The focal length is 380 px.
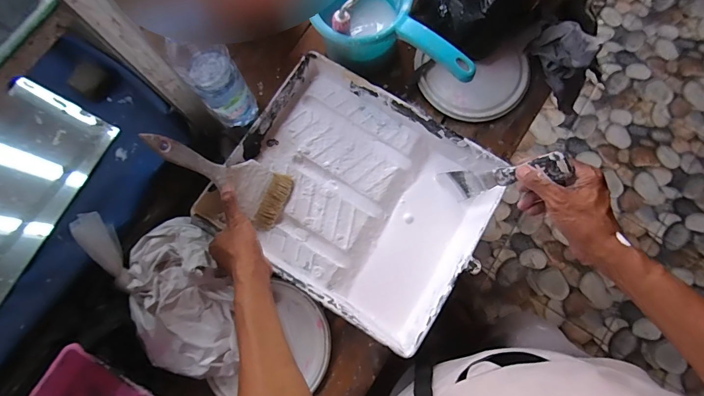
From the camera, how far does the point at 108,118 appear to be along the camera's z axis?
593mm

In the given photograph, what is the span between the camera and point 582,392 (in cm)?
29.5

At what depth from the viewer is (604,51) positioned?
4.807 feet

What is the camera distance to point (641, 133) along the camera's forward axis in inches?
54.48

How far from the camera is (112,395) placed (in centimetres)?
56.2

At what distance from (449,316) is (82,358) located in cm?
96.5

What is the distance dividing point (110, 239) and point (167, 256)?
3.04 inches

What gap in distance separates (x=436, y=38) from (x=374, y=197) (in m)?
0.230

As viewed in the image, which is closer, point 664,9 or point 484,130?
point 484,130

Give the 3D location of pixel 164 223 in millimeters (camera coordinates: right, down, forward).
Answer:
(-273, 38, 559)

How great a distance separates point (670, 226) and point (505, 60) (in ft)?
3.754

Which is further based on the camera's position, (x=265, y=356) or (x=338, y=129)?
(x=338, y=129)

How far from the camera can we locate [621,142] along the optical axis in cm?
139.2

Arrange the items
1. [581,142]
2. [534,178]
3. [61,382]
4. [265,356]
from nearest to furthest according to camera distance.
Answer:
[265,356] → [534,178] → [61,382] → [581,142]

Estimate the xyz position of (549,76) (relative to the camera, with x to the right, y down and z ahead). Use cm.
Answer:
(31.9, -19.5, 61.9)

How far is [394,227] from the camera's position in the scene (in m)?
0.567

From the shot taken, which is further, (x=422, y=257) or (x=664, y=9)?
(x=664, y=9)

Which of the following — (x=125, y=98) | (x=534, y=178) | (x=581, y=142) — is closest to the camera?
(x=534, y=178)

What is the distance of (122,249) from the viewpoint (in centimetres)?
53.8

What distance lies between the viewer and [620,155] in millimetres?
1375

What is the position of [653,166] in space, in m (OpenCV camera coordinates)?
(1.076, -0.111, 1.371)

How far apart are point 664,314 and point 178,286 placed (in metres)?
0.548

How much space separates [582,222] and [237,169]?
409 mm
